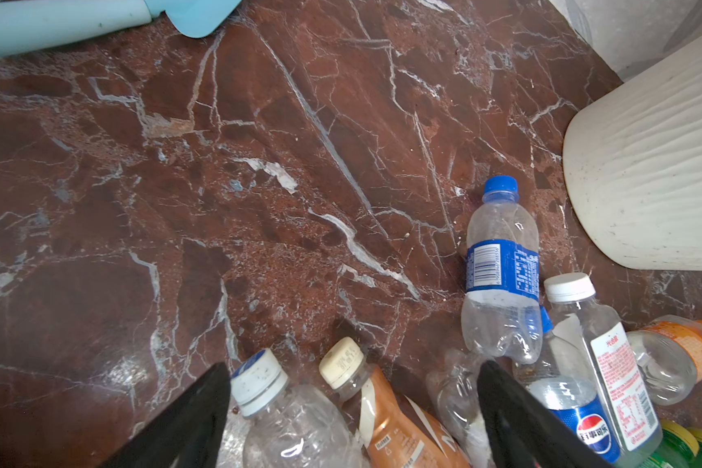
Operator: in my own camera frame should I move up or down so I'm pointing straight at the blue trowel @ (70, 16)
Robot: up
Operator: in my own camera frame should I move up or down so I'm pointing straight at the brown bottle @ (396, 427)
Robot: down
Operator: Estimate depth: the brown bottle @ (396, 427). Give it in cm. Round it.
Robot: 19 centimeters
Operator: So is the blue trowel @ (70, 16) left of the fingers, or right of them?
Robot: left
